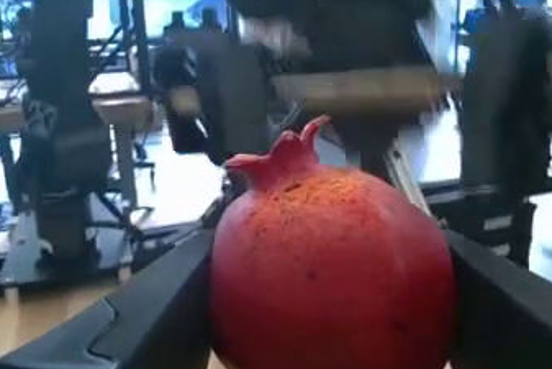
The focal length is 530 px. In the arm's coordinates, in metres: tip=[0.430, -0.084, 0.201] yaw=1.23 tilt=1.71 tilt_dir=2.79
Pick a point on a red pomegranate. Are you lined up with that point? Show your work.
Red pomegranate: at (330, 296)
Where the gripper would land if lowered straight down: (332, 255)
Gap right in the image ≈ -0.002 m
Gap up in the image ≈ -0.026 m
Image right, in the arm's axes = (cos(yaw), sin(yaw)) = (cos(1.23), sin(1.23)) = (0.334, 0.942)
Image up, in the arm's axes = (-sin(yaw), cos(yaw)) = (-0.942, 0.334)
Move = gap right × image right + gap up × image up = -0.002 × (0.334, 0.942) + (-0.026) × (-0.942, 0.334) = (0.024, -0.011) m
Goal = tip + move = (0.430, -0.084) + (0.024, -0.011) = (0.454, -0.095) m
Distance to move = √(0.024² + (-0.011)²) = 0.026 m
Lined up (within 0.02 m)? 0.026 ≥ 0.02, so no
